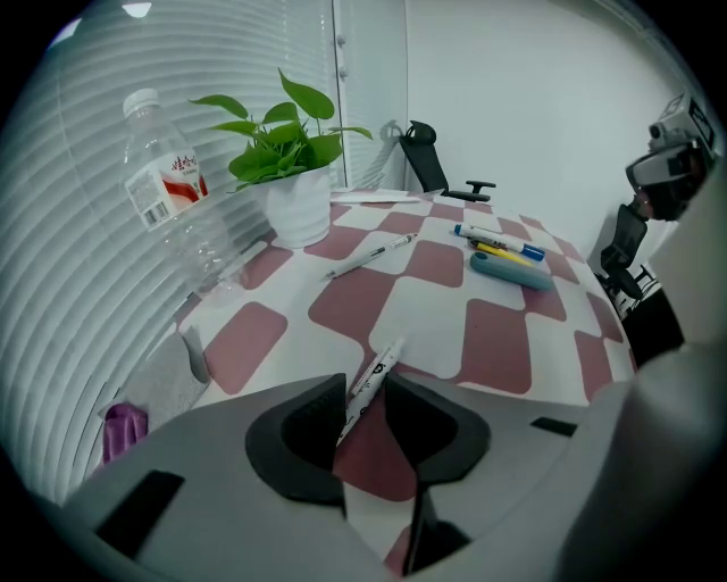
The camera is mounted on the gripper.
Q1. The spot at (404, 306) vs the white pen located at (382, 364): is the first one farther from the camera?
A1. yes

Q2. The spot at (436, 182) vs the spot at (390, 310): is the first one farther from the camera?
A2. yes

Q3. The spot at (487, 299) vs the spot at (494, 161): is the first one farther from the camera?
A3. no

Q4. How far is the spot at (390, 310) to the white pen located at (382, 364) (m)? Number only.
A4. 0.049

